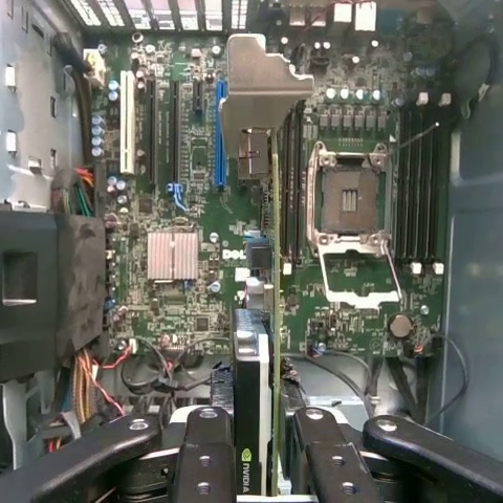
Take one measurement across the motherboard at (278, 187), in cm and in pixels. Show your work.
True size ≈ 30.2 cm
Endpoints: (106, 187), (444, 187)
Apparent size = 444 - 106 = 338 px
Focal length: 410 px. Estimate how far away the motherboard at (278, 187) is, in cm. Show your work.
Depth = focal length * true size / apparent size = 410 * 30.2 / 338 = 36.6 cm
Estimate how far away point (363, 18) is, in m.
0.33
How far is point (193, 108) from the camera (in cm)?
36.0
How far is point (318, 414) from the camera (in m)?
0.11
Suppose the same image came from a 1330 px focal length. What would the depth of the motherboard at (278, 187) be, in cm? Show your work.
Depth = focal length * true size / apparent size = 1330 * 30.2 / 338 = 118.8 cm
